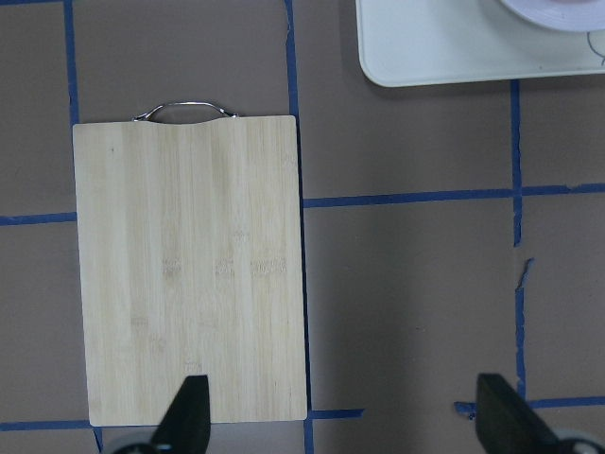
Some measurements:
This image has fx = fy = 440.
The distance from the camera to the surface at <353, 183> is 480 millimeters.
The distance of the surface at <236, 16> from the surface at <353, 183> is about 220 millimeters.
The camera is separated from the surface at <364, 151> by 478 millimeters.
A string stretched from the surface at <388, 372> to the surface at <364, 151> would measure 246 millimeters.
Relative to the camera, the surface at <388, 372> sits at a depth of 489 millimeters.
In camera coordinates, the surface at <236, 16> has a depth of 474 millimeters.
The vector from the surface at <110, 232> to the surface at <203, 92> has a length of 184 millimeters.
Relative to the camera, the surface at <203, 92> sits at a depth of 477 millimeters.
